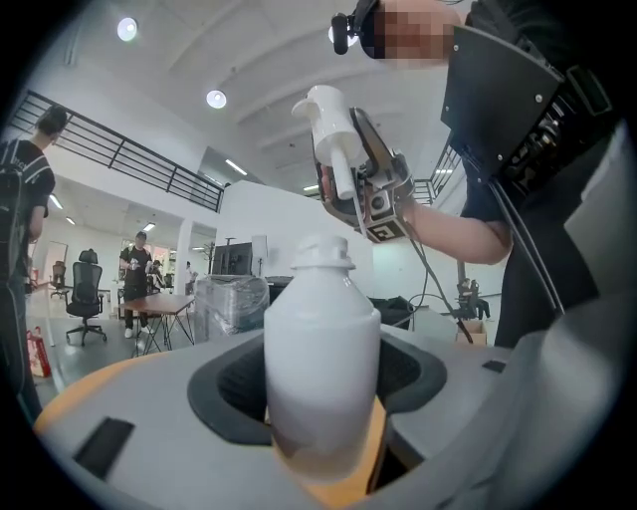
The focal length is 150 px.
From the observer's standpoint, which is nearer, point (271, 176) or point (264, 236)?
point (264, 236)

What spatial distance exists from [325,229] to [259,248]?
1784 millimetres

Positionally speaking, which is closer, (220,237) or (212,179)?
(220,237)

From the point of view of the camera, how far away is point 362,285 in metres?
3.269

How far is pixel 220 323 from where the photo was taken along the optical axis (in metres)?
1.502

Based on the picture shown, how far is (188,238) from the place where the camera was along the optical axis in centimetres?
435.5

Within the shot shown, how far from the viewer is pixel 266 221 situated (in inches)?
178.11

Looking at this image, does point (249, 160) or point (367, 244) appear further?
point (249, 160)

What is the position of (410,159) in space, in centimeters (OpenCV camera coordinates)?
(492.5, -492.6, 656.9)

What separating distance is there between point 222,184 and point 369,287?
11.012m

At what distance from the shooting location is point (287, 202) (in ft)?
14.246

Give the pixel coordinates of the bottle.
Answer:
(320, 349)

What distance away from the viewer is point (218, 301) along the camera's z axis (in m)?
1.574

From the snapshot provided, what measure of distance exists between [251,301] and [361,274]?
7.943 feet

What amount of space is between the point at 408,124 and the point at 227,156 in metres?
8.574

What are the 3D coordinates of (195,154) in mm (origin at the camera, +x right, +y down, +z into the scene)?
(-5034, -3952, 4442)

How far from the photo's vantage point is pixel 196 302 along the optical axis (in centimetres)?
166.2

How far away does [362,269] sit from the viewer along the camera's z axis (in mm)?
3339
